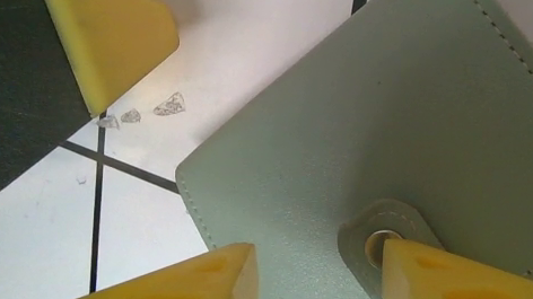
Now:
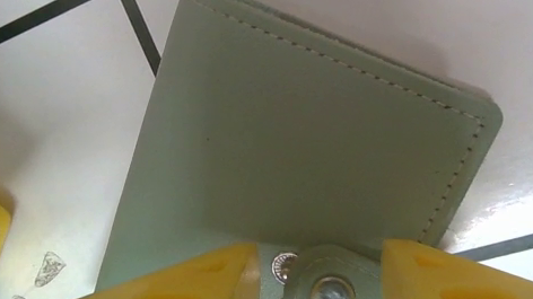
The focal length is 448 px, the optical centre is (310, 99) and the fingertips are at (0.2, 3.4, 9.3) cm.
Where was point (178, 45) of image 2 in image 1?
out of view
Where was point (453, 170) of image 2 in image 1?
out of view
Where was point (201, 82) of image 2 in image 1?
[399, 34]
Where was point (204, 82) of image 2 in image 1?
[402, 36]
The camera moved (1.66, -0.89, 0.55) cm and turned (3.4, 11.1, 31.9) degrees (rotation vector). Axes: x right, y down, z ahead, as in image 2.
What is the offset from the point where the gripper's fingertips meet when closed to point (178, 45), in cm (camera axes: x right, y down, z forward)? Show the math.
Match in image 1: out of view, so can't triangulate
Depth by eye ≈ 10.0 cm
Right of the camera = (x - centre x) × depth / focal length = (178 - 310) × 10.0 / 448 = -2.9 cm
Down from the camera = (y - centre y) × depth / focal length = (45 - 99) × 10.0 / 448 = -1.2 cm
Offset = (right, down, depth) - fingertips = (-2.9, -1.2, 10.0) - (0.2, 3.4, 9.3) = (-3.1, -4.6, 0.7) cm
Between the fingers? no
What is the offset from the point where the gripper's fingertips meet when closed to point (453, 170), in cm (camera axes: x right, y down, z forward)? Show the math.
Match in image 1: out of view, so can't triangulate
Depth by eye ≈ 9.5 cm
Right of the camera = (x - centre x) × depth / focal length = (453 - 310) × 9.5 / 448 = 3.0 cm
Down from the camera = (y - centre y) × depth / focal length = (170 - 99) × 9.5 / 448 = 1.5 cm
Offset = (right, down, depth) - fingertips = (3.0, 1.5, 9.5) - (0.2, 3.4, 9.3) = (2.8, -1.9, 0.2) cm
Between the fingers? maybe
